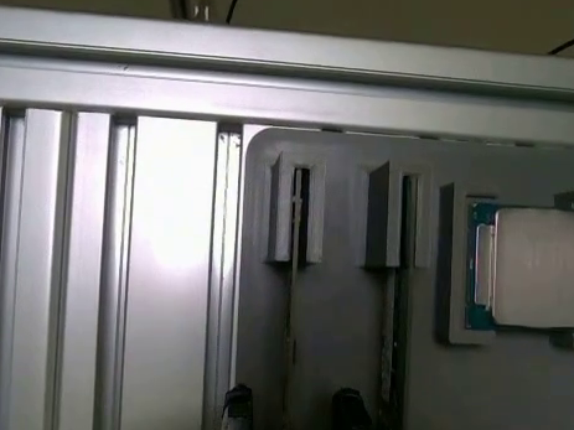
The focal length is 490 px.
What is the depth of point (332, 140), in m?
0.181
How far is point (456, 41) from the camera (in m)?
1.096
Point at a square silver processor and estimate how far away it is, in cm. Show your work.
Position in the image: (548, 257)
Edge pixels: (544, 327), (550, 209)
Size in the image = √((550 - 544)² + (327 - 209)²) = 118 px
Real size ≈ 4.2 cm
Depth = focal length · real size / size in the image = 490 · 4.2 / 118 = 17.4 cm
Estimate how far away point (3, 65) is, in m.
0.181
